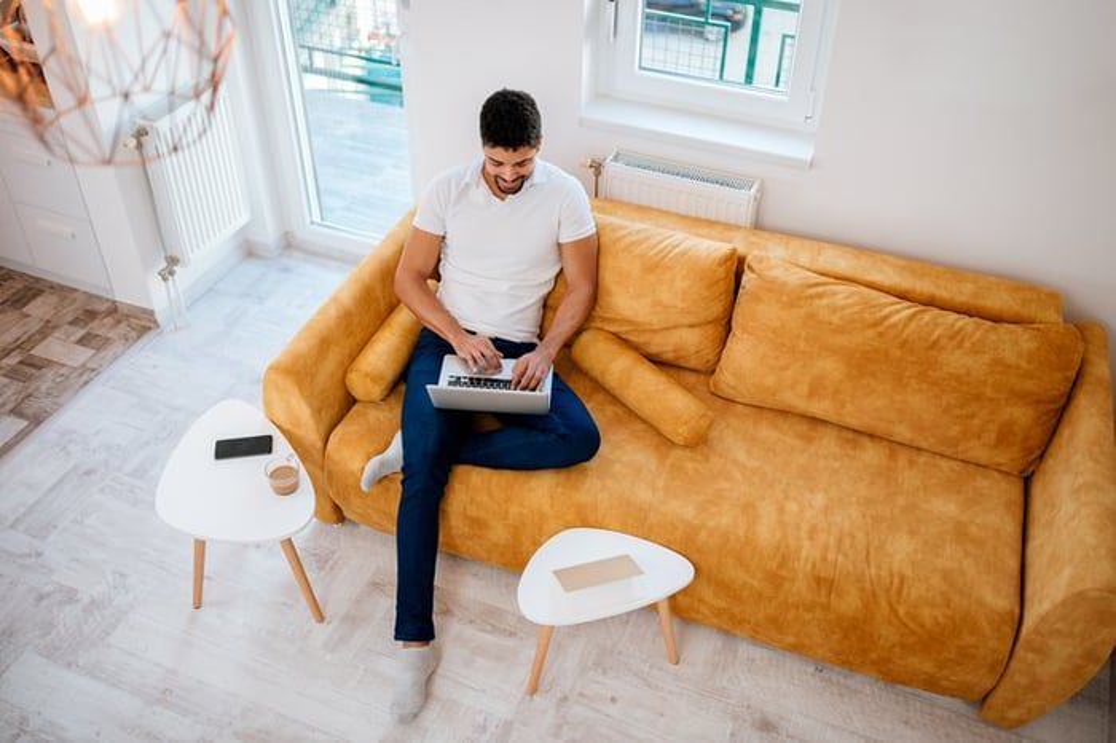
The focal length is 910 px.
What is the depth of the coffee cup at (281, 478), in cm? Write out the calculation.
Edge pixels: (285, 455), (285, 496)
Physical size across the view ≈ 9.6 cm
Size in pixels = 496 - 455 = 41 px
Distance = focal length · physical size / size in pixels = 910 · 9.6 / 41 = 213.1 cm
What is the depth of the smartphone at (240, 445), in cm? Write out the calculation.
Edge pixels: (213, 450), (273, 444)
Physical size across the view ≈ 14.8 cm
Size in pixels = √((273 - 213)² + (450 - 444)²) = 60 px
Distance = focal length · physical size / size in pixels = 910 · 14.8 / 60 = 224.5 cm
